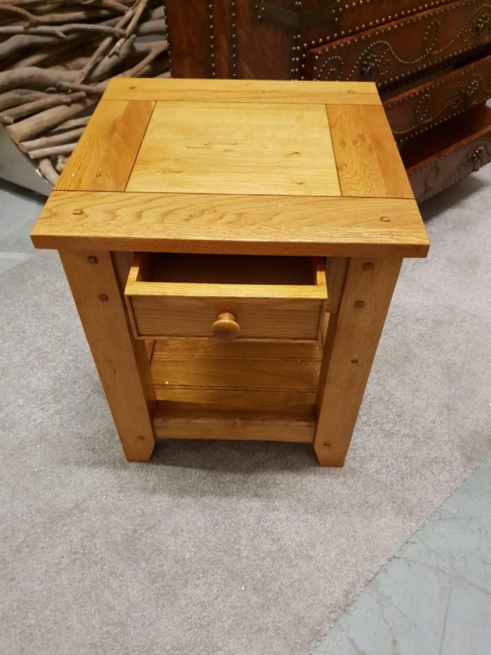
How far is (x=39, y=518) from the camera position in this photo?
0.93 metres

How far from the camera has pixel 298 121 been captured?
0.83m

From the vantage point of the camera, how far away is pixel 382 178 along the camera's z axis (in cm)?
71

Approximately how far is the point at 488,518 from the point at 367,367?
41cm

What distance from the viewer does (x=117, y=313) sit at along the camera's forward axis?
74cm

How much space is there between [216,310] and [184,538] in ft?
1.58

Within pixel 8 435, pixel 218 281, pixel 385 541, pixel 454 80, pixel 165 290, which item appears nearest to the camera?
pixel 165 290

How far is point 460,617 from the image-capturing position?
2.68 ft

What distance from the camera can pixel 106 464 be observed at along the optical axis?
101 cm

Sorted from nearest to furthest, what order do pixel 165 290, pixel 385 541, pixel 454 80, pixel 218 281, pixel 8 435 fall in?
pixel 165 290, pixel 218 281, pixel 385 541, pixel 8 435, pixel 454 80

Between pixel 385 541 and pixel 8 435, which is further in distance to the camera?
pixel 8 435

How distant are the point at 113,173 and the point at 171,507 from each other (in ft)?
1.99

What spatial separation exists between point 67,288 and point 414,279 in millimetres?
992

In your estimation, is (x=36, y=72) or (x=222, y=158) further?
(x=36, y=72)

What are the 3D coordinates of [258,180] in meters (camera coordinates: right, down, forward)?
(0.02, -0.21, 0.71)

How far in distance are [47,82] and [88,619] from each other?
1.57 m

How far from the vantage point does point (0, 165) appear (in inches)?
67.8

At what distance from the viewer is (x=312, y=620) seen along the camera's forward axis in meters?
0.81

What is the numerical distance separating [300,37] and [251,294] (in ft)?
2.08

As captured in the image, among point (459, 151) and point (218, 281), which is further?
point (459, 151)

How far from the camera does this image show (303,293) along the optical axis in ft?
2.04

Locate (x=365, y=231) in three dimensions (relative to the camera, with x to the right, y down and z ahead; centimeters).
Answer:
(15, -12, 63)

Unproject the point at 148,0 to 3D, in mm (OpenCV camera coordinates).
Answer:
(-340, -1148, 1764)
